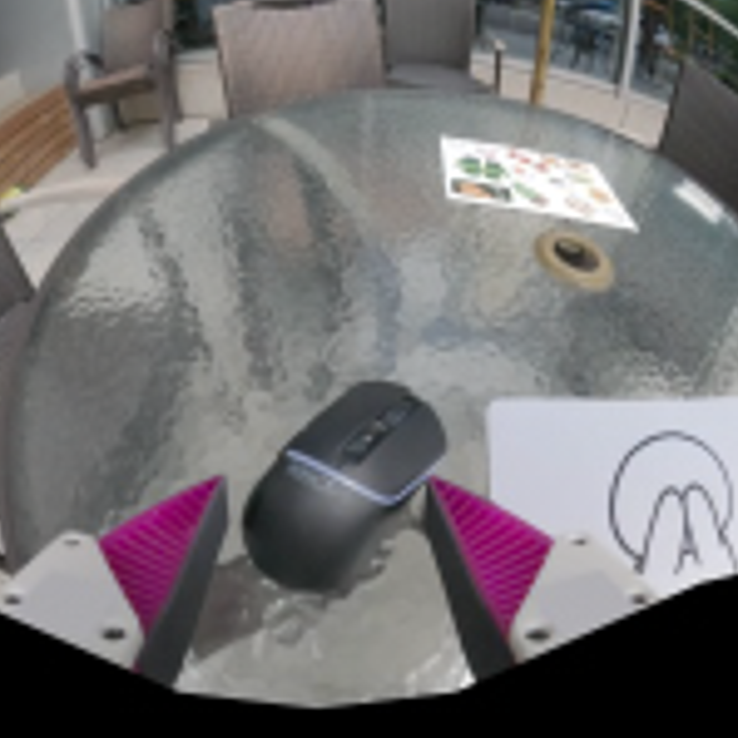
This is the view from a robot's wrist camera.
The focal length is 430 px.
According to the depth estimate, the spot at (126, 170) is 1951 millimeters from the camera.
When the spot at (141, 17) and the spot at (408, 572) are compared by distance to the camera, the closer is the spot at (408, 572).
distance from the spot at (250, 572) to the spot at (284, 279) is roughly 206 millimeters
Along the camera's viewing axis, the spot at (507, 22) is 2076 millimeters out.
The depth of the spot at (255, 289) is 305 millimeters.
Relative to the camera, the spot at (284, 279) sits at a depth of 312 millimeters.
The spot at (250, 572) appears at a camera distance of 190 millimeters.
